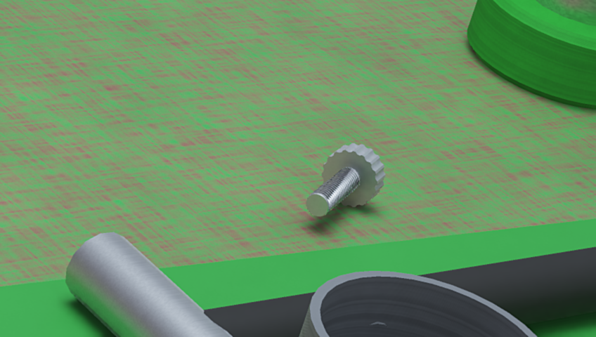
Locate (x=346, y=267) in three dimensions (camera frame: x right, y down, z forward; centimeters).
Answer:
(1.9, 3.8, 99.2)

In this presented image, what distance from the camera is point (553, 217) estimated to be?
108.4 centimetres

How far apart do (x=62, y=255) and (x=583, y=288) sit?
20.1 centimetres

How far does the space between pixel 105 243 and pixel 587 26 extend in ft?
1.199

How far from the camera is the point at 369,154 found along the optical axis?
3.387 feet

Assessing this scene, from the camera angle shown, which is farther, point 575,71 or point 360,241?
point 575,71

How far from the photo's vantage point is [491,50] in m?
1.200

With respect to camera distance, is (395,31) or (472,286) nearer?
(472,286)

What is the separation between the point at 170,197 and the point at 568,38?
0.842 ft

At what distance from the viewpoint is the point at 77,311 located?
2.972 ft

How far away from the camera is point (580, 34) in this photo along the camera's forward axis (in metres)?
1.180

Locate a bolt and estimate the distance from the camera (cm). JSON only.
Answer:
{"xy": [347, 180], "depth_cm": 102.2}

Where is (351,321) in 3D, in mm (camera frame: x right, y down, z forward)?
(16, 45, 768)

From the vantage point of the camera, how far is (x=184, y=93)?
3.575ft

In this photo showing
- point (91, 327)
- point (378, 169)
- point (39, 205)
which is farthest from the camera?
point (378, 169)

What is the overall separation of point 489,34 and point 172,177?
0.783ft

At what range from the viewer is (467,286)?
952mm

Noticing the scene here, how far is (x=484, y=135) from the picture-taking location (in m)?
1.139
